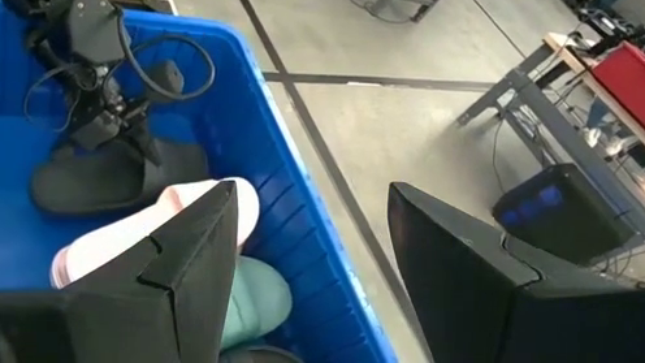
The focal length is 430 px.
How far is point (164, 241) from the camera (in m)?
0.072
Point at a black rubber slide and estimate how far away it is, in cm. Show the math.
Location: (102, 181)
Endpoints: (32, 187), (206, 165)
Span in the image = sqrt((206 - 32)^2 + (187 - 165)^2) = 175 px
Actual span ≈ 24.1 cm
Distance = focal length * actual span / span in the image = 430 * 24.1 / 175 = 59.2 cm
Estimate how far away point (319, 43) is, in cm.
287.6
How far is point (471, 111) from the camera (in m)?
3.102
